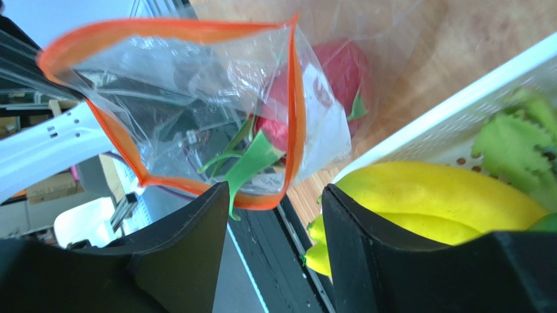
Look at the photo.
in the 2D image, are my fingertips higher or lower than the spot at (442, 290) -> higher
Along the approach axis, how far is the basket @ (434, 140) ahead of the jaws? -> 0.051 metres
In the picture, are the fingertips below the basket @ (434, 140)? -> yes
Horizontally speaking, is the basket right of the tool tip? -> yes
